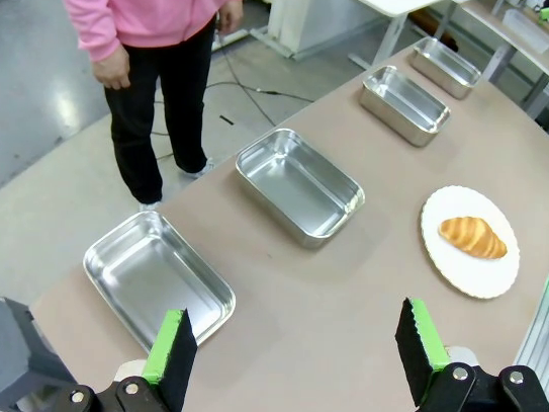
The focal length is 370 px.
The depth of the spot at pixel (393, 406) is 44 cm.
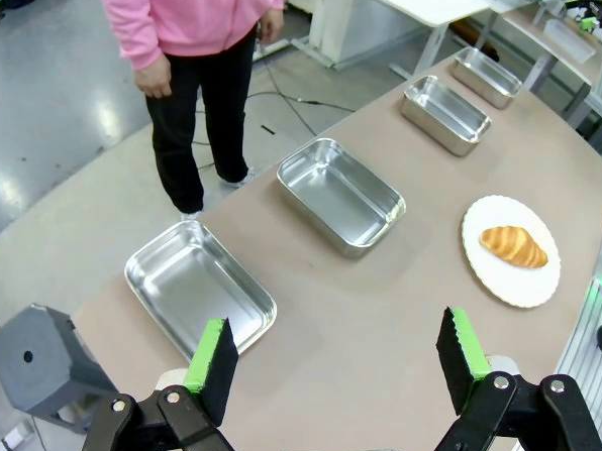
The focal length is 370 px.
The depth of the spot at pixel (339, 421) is 42 cm.
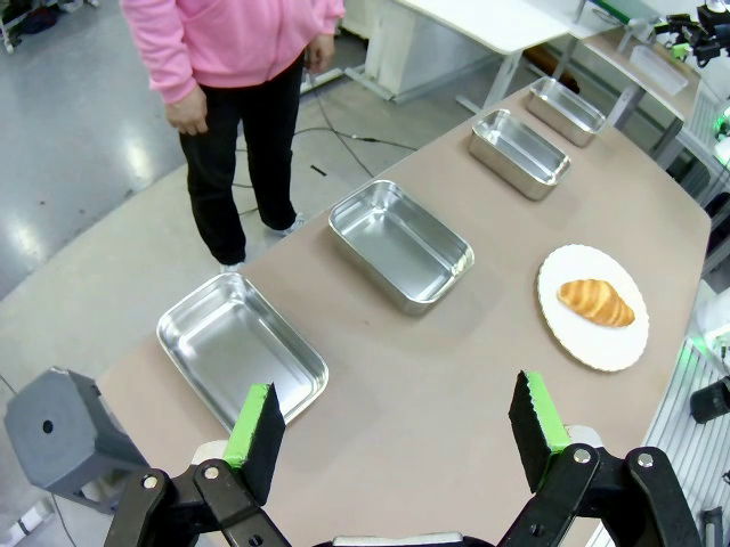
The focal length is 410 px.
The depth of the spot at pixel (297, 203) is 177 cm.
